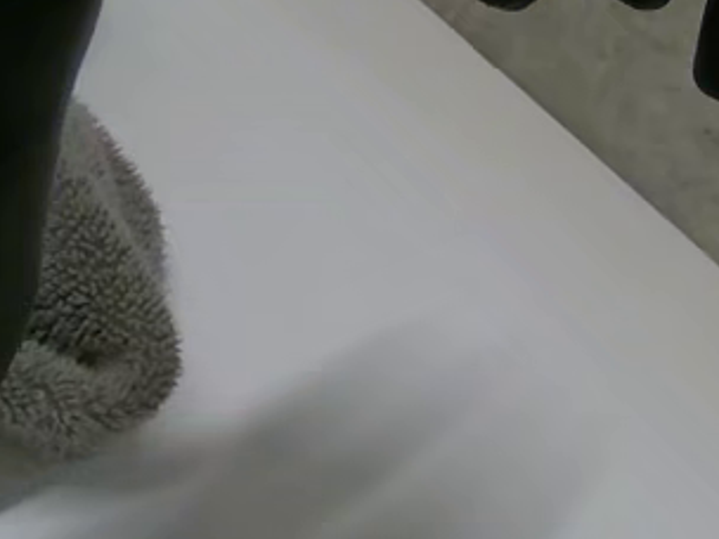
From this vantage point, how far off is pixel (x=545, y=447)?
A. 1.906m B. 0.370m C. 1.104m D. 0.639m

B. 0.370m

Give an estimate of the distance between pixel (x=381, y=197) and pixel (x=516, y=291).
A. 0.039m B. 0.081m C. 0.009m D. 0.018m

B. 0.081m

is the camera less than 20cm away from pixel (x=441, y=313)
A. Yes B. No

B. No

